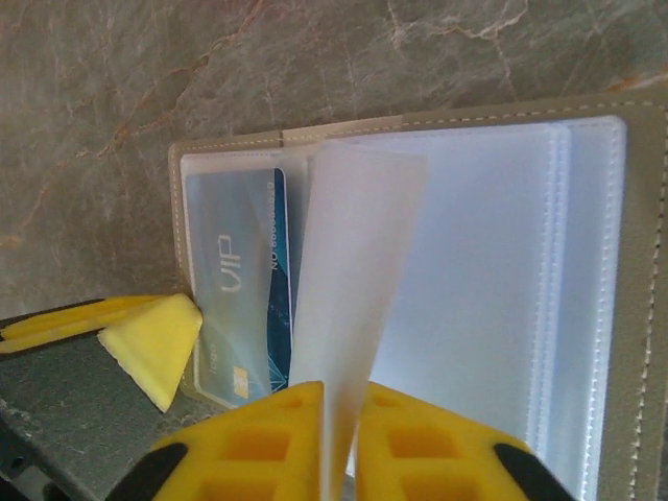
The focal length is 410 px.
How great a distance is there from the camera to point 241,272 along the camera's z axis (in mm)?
148

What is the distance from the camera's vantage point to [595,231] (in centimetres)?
8.8

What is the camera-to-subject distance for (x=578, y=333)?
91 millimetres

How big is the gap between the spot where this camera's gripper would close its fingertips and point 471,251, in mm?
49

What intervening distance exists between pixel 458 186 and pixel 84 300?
0.219 meters

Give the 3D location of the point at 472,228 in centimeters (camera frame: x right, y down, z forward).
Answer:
(3.4, -0.5, 10.3)

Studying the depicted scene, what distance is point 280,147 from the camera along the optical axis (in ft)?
0.456

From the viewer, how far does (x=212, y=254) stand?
0.521 feet

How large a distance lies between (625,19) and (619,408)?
8.2 cm

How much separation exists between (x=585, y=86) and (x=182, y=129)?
0.146m

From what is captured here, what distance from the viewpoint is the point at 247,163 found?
0.145 metres

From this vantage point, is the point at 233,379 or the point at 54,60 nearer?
the point at 233,379

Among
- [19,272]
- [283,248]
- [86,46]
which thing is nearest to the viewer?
[283,248]

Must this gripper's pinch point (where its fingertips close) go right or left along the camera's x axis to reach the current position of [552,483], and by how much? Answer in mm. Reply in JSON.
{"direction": "right", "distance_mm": 29}

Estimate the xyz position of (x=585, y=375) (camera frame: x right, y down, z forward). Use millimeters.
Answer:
(55, 29, 90)

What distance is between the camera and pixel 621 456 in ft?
0.283

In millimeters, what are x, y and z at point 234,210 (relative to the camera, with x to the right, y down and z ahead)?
(-38, -14, 150)

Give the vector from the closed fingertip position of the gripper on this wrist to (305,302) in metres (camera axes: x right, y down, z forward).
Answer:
(-0.010, -0.019, 0.027)

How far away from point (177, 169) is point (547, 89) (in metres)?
0.142

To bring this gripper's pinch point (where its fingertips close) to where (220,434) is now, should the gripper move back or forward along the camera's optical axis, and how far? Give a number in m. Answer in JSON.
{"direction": "back", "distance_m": 0.026}

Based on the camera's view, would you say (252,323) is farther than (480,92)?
Yes

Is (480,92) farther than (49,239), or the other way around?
(49,239)

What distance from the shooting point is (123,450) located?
131 mm

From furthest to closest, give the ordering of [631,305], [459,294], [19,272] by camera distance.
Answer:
[19,272] → [459,294] → [631,305]

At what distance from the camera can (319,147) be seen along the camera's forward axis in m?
0.124

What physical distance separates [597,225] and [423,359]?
5.4cm

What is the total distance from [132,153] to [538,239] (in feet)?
0.596
